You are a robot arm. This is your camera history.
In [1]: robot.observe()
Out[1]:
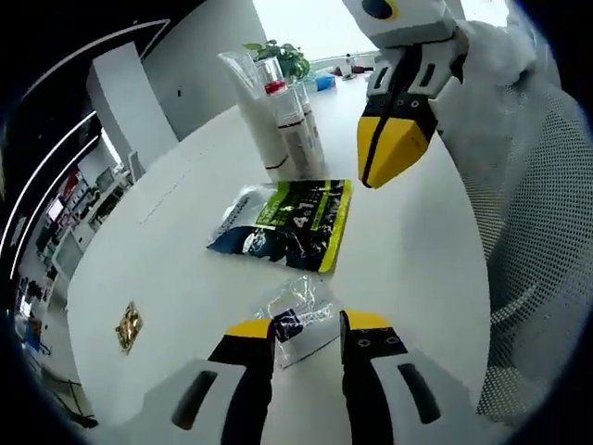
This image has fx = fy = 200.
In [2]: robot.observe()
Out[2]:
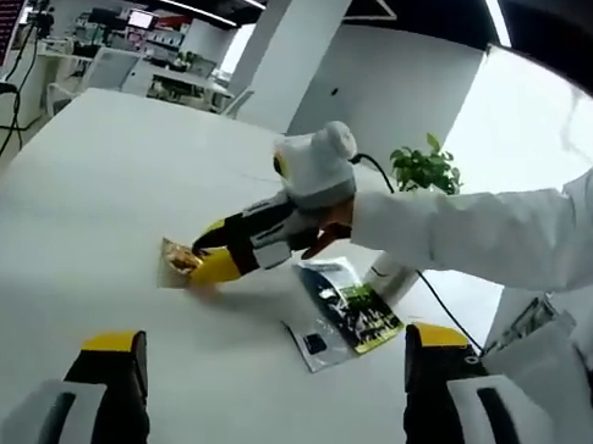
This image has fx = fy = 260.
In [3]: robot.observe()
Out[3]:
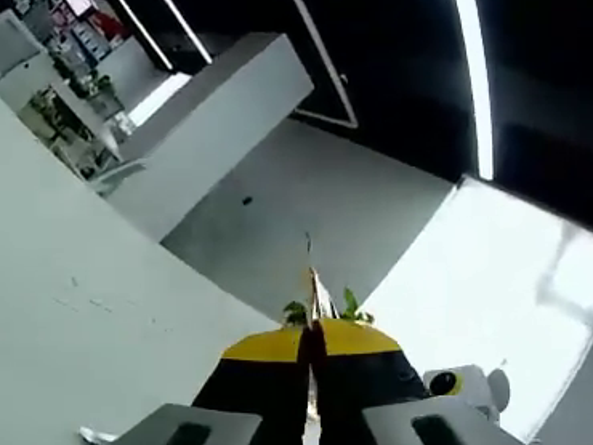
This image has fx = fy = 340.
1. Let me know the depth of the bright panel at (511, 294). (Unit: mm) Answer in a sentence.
The distance from the camera to the bright panel at (511, 294) is 2209 mm.
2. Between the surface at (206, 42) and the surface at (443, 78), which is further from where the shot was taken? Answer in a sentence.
Of the surface at (443, 78) and the surface at (206, 42), the camera is farther from the surface at (206, 42).
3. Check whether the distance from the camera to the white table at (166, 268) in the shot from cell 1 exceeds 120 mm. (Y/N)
Y
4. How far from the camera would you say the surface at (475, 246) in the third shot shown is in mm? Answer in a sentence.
The surface at (475, 246) in the third shot shown appears at a camera distance of 2553 mm.
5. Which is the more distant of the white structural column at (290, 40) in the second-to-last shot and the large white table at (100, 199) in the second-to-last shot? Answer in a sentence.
Comparing how far the white structural column at (290, 40) in the second-to-last shot and the large white table at (100, 199) in the second-to-last shot are from the camera, the farther is the white structural column.
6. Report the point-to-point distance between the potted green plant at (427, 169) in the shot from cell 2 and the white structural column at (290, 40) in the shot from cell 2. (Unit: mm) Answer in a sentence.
The distance of the potted green plant at (427, 169) in the shot from cell 2 from the white structural column at (290, 40) in the shot from cell 2 is about 2393 mm.
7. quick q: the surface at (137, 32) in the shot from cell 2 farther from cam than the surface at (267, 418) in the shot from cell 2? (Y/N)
Y
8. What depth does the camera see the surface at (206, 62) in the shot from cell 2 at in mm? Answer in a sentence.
As far as I can tell, the surface at (206, 62) in the shot from cell 2 is 3047 mm from the camera.
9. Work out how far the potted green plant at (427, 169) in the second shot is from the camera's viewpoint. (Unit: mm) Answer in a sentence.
Along the camera's viewing axis, the potted green plant at (427, 169) in the second shot is 999 mm out.
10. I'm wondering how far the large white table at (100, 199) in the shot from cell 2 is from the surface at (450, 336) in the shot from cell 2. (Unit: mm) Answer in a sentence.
Taking depth into account, the surface at (450, 336) in the shot from cell 2 and the large white table at (100, 199) in the shot from cell 2 are 373 mm apart.
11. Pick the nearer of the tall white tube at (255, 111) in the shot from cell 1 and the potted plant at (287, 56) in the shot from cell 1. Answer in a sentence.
Of the two, the tall white tube at (255, 111) in the shot from cell 1 and the potted plant at (287, 56) in the shot from cell 1, the one nearest the camera is the tall white tube.
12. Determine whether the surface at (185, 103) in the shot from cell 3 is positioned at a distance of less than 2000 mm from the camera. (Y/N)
N
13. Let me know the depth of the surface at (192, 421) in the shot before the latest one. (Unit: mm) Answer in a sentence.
The estimated depth of the surface at (192, 421) in the shot before the latest one from the camera is 132 mm.
